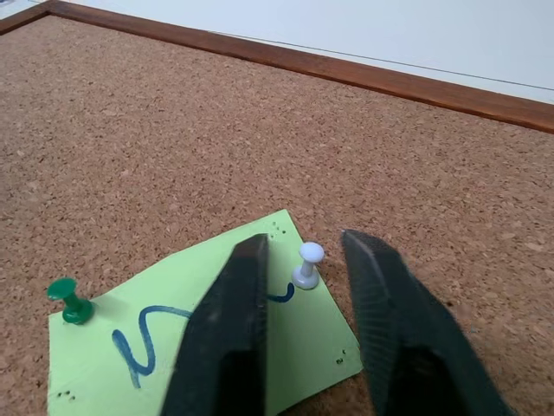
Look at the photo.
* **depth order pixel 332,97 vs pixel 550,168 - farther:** pixel 332,97
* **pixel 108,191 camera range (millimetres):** 130
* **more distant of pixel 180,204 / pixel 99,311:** pixel 180,204
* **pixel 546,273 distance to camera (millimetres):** 99
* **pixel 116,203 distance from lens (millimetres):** 126
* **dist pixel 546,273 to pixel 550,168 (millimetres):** 49
